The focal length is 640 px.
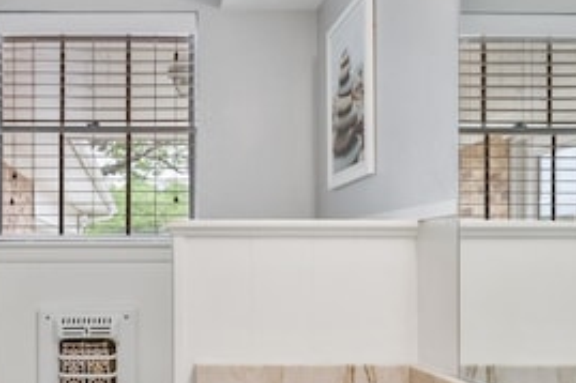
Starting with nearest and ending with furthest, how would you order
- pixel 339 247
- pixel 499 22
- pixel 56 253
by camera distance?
1. pixel 499 22
2. pixel 339 247
3. pixel 56 253

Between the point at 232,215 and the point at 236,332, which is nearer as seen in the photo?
the point at 236,332

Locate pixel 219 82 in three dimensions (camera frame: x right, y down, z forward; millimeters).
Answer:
(-280, -415, 2532)

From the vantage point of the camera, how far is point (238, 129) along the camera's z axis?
254 centimetres

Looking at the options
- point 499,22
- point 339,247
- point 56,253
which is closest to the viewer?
point 499,22

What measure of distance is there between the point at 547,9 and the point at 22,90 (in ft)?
6.28

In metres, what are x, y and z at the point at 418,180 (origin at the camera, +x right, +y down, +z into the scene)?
(0.30, -0.02, 1.70)

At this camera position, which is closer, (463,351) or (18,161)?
(463,351)

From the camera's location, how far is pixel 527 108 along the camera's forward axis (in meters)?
1.28

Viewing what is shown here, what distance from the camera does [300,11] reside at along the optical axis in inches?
103

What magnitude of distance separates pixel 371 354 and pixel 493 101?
619 millimetres

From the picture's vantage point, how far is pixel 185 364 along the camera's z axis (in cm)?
145

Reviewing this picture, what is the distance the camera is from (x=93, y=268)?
229cm

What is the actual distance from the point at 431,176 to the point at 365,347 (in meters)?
0.43

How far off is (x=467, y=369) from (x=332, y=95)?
3.99 ft

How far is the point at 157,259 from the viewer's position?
2352 mm

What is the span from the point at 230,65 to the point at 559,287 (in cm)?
168

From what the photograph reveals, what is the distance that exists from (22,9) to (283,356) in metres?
1.70

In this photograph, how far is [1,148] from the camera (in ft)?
7.84

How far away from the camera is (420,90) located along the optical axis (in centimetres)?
170

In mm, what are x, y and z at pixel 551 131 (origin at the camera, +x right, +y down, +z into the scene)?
(422, -91, 1217)

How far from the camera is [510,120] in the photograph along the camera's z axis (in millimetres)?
1320

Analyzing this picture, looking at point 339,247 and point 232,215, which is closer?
point 339,247
